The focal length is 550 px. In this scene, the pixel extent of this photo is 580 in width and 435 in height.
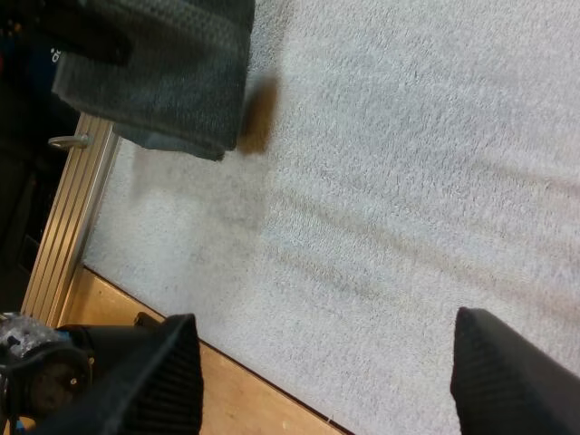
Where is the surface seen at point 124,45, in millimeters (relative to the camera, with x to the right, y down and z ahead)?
(-128, -135, 415)

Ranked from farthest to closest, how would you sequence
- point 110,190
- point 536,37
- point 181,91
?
point 110,190
point 181,91
point 536,37

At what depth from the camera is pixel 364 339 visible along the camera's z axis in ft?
1.366

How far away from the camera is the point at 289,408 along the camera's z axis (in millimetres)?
446

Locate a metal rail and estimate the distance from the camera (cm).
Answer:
(63, 246), 70.6 cm

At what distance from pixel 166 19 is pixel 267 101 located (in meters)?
0.125

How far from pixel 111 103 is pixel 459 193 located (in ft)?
0.892

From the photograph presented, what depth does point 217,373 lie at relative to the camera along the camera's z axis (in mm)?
503

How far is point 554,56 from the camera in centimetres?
35.7

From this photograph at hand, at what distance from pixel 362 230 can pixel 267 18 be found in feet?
0.796

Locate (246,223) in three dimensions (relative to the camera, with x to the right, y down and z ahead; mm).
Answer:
(-46, -2, 513)

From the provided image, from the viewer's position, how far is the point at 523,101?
14.40 inches

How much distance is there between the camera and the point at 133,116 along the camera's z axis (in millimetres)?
445

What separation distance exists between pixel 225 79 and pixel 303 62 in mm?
76

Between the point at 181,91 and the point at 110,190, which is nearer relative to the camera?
the point at 181,91

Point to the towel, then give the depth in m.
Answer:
(173, 73), 0.446 m

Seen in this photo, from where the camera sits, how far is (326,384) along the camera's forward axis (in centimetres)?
43.1

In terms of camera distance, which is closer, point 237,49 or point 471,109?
point 471,109

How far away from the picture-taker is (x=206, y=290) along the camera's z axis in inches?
21.01
